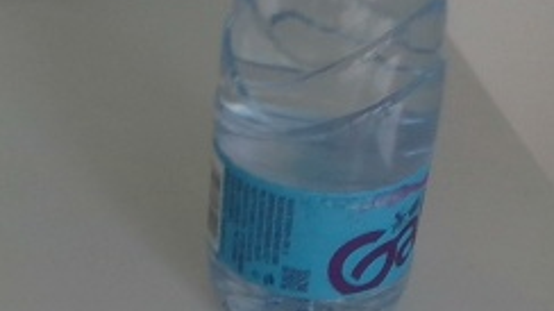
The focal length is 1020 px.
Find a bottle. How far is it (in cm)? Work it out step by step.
Location: (332, 64)
Endpoints: (224, 52), (442, 78)
Span in the image = sqrt((442 - 224)^2 + (78 - 52)^2) = 220 px
Physical span: about 6.0 cm
Depth = focal length * physical span / span in the image = 1020 * 6.0 / 220 = 27.8 cm
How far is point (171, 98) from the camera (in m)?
0.46
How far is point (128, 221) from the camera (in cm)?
37.7
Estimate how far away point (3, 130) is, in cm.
43.2
